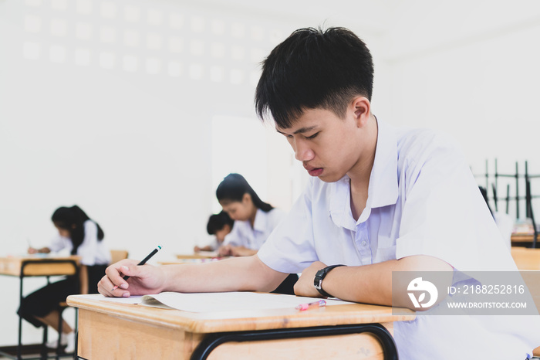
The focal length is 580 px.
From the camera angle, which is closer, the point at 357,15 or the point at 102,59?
the point at 102,59

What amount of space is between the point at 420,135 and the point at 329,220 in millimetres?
305

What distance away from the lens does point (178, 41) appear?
19.5 ft

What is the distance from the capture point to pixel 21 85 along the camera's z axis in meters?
5.21

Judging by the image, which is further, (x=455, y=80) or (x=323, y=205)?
(x=455, y=80)

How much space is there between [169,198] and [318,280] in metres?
4.76

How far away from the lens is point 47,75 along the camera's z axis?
17.5ft

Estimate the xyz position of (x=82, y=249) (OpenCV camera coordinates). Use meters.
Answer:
(-1.46, 0.55, 4.50)

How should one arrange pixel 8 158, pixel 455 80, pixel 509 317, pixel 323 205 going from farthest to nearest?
pixel 455 80
pixel 8 158
pixel 323 205
pixel 509 317

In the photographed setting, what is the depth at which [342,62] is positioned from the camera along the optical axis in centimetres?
117

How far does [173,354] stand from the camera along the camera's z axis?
0.79 m

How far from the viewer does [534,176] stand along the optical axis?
5266 mm

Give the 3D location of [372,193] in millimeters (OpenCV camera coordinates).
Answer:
(215, 28, 1211)

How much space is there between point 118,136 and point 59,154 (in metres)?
0.58

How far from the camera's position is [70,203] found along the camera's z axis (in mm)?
5266

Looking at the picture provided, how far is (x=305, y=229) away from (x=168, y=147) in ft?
15.0

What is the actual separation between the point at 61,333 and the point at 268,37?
12.6ft

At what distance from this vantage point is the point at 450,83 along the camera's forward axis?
6.36 m

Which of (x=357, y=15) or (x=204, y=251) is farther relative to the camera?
(x=357, y=15)

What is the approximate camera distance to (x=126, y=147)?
560 centimetres

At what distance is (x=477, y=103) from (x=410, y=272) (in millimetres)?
5476

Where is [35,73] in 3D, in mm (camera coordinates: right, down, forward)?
(-2152, -975, 5285)

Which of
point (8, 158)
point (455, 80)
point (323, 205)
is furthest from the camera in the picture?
point (455, 80)
